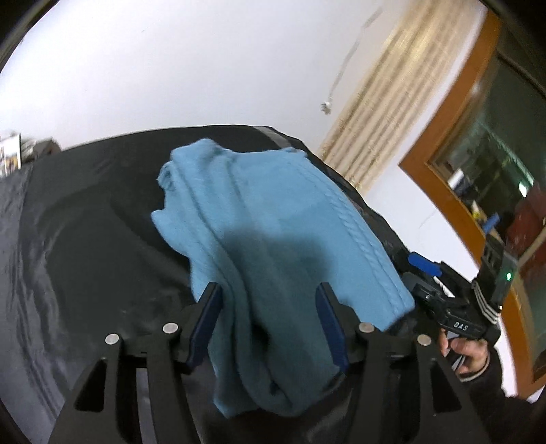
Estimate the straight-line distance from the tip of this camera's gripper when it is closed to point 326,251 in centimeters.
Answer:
10.0

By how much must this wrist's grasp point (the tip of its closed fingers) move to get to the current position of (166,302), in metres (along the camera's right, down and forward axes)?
(-0.094, 0.027, 0.039)

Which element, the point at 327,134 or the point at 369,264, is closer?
the point at 369,264

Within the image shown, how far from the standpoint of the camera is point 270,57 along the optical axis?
625 mm

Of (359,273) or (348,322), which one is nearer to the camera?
(348,322)

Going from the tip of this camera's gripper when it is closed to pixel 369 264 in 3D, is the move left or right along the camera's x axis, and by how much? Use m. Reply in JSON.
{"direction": "right", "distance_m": 0.107}

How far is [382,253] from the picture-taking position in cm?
21.3

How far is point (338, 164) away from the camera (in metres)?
1.079

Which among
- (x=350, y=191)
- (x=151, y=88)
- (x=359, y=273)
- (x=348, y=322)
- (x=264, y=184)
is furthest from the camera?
(x=151, y=88)

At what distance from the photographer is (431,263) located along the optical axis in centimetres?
24.2

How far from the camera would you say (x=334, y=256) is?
20.9cm

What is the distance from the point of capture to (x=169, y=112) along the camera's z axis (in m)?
0.651

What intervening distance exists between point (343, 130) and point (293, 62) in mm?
472

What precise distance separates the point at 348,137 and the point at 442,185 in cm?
55.3

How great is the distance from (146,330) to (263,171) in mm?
227

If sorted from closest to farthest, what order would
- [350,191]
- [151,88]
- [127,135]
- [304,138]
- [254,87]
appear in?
[127,135] → [350,191] → [151,88] → [254,87] → [304,138]

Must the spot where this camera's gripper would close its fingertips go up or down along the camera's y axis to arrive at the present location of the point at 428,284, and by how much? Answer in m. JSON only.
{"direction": "down", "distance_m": 0.023}

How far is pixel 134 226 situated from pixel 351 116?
114.8 cm

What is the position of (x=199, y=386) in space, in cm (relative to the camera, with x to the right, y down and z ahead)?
(-5.7, 12.5, 13.2)

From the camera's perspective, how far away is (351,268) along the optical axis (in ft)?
0.668

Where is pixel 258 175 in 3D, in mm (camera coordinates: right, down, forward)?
(-14, -75, 260)

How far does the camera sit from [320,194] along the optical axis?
0.824 ft

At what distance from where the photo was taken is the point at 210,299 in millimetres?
99

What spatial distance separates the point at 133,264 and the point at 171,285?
0.149 ft

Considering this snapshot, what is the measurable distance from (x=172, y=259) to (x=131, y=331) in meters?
0.087

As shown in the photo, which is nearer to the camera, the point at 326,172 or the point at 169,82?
the point at 326,172

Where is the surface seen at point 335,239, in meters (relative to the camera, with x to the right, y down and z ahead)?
(0.072, 0.006, 0.219)
